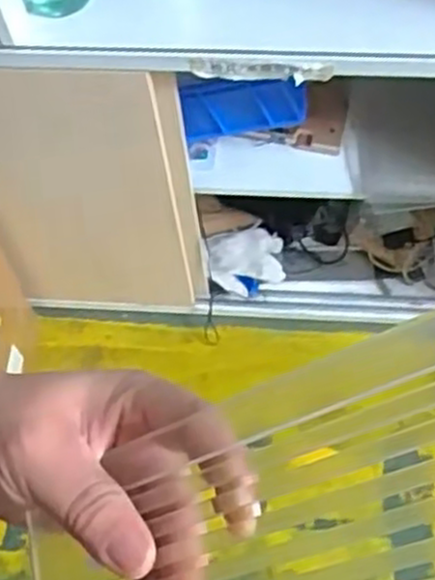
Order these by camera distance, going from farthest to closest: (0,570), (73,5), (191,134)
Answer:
(0,570), (191,134), (73,5)

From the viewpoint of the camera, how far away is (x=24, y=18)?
0.929 m

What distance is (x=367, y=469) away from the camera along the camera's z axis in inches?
54.79

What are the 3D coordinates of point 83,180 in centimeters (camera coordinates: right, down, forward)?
(-21.2, -17.4, 119.9)

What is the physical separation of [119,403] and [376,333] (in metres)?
1.124

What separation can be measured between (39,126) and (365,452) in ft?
2.632

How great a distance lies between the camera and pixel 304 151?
1.197 meters

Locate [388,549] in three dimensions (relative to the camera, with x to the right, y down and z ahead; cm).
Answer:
(29.2, 44.0, 135.3)

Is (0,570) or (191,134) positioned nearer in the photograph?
(191,134)

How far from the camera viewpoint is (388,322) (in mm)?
1412

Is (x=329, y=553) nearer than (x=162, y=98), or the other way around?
(x=162, y=98)

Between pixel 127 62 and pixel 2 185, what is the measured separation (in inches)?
16.29

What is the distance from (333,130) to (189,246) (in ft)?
1.012

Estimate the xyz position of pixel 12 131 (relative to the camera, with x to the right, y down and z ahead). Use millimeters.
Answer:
(-304, -234, 1118)

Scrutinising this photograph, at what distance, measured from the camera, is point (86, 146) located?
113.8 centimetres

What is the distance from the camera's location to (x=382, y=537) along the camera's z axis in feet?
4.464

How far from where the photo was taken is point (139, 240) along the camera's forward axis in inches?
50.75

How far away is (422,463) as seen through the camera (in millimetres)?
1348

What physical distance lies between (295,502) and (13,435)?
1.206 meters

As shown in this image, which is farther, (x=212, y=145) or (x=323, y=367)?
(x=323, y=367)

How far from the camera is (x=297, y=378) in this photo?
4.666 ft

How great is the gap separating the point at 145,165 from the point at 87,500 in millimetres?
921

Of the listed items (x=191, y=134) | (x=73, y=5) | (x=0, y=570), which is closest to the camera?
(x=73, y=5)
